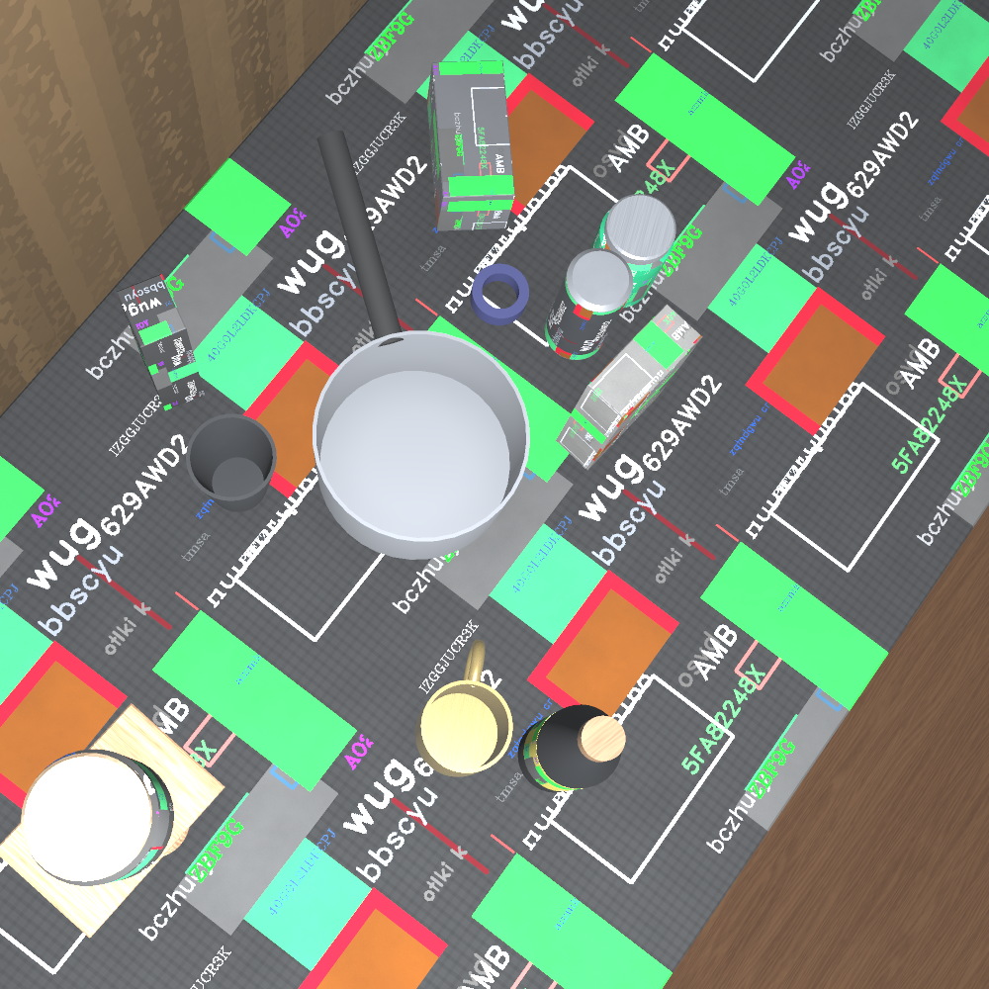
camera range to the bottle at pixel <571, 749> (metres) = 1.07
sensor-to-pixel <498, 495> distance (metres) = 1.29
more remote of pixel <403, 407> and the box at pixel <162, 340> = pixel <403, 407>
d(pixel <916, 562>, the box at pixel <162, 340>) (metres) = 0.66
